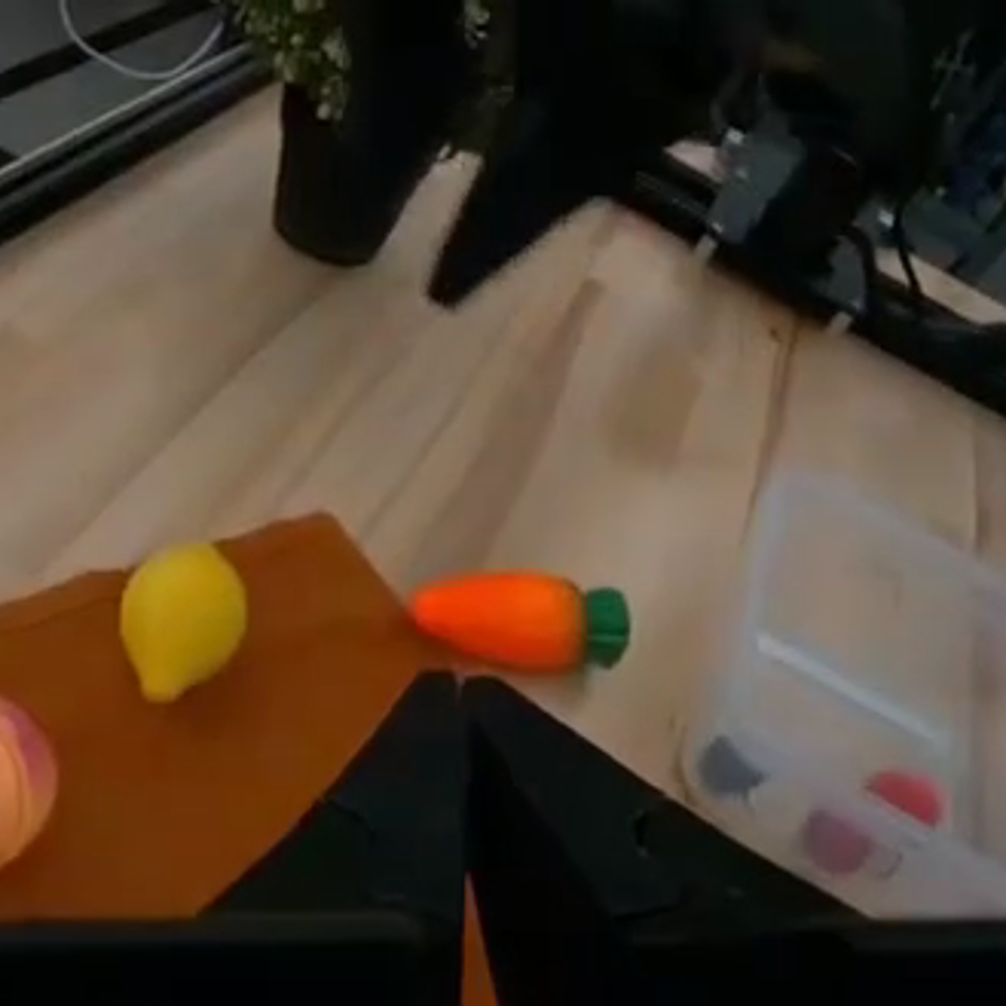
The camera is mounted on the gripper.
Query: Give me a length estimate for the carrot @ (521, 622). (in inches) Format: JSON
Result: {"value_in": 3.4}
